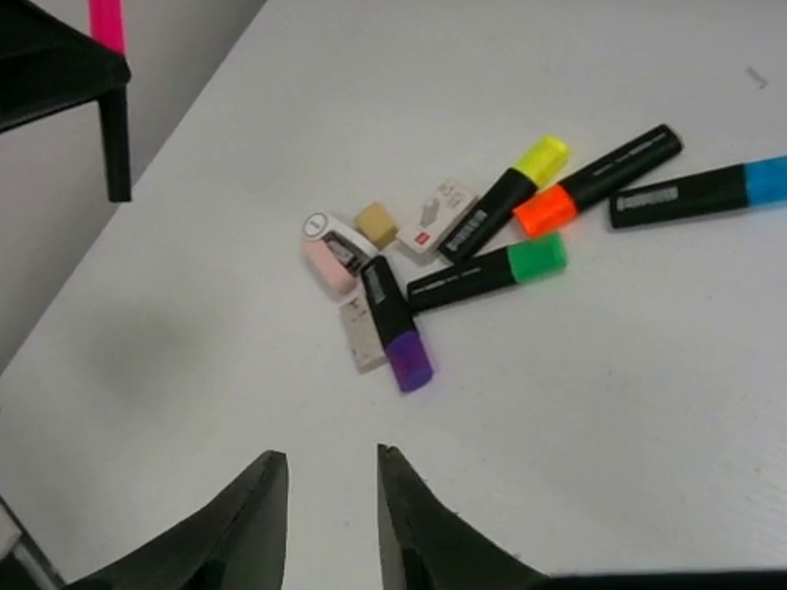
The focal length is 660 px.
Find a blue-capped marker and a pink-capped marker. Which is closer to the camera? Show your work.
Blue-capped marker: pixel (766, 182), depth ≈ 35.2 cm
Pink-capped marker: pixel (111, 25), depth ≈ 31.6 cm
Depths: 31.6 < 35.2
Closer to the camera: pink-capped marker
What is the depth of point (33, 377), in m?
0.62
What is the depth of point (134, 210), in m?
0.66
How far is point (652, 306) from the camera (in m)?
0.37
